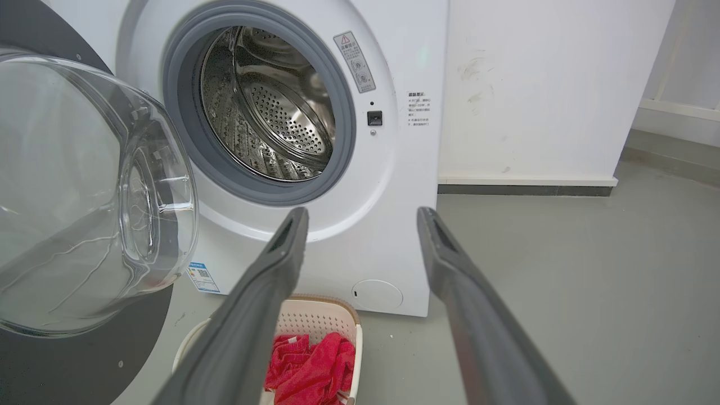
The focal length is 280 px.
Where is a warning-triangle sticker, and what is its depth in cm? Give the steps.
Position in the image: (355, 62)
Endpoints: (342, 34), (369, 90)
Apparent size = √((369 - 342)² + (90 - 34)²) = 62 px
True size ≈ 8.2 cm
Distance = focal length × true size / apparent size = 280 × 8.2 / 62 = 37.0 cm
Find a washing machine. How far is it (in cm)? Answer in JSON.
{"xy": [394, 225], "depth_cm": 50.9}
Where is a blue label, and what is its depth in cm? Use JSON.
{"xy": [202, 277], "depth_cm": 72.0}
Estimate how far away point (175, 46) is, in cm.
43.0
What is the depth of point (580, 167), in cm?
96.6
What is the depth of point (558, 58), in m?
0.81
